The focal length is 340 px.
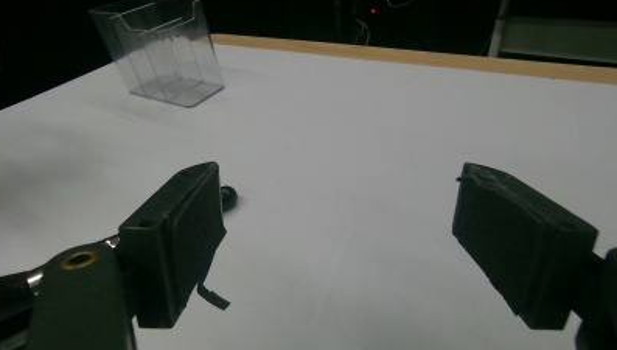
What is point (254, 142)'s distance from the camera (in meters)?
0.307

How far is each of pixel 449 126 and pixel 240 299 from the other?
22.1 cm

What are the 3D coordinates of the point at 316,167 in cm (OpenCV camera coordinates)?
(0.6, -0.6, 27.0)

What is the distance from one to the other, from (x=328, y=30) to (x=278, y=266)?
1.498m

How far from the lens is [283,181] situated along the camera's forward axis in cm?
26.1

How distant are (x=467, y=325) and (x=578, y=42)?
1.599 meters

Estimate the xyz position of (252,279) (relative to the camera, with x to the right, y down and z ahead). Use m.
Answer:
(-0.032, 0.060, 0.195)

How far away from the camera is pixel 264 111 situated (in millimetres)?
353

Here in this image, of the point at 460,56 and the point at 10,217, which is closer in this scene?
the point at 10,217

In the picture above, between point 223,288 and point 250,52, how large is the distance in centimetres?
39.5

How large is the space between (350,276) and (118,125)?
0.310 meters

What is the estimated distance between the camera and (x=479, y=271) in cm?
18.1

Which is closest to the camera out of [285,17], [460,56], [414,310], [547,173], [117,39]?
[414,310]

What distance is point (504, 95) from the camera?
31.7 centimetres

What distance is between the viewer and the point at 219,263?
0.206m

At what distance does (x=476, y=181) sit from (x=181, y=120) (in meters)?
0.328

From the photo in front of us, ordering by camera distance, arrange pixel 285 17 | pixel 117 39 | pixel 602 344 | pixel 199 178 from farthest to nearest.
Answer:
pixel 285 17 → pixel 117 39 → pixel 199 178 → pixel 602 344

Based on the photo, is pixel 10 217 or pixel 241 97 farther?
pixel 241 97

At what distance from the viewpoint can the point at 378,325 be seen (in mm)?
165

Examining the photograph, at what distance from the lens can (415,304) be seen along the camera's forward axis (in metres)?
0.171

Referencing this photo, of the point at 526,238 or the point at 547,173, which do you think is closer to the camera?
the point at 526,238

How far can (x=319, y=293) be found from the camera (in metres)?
0.183

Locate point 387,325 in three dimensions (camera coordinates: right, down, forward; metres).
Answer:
(0.039, 0.074, 0.164)
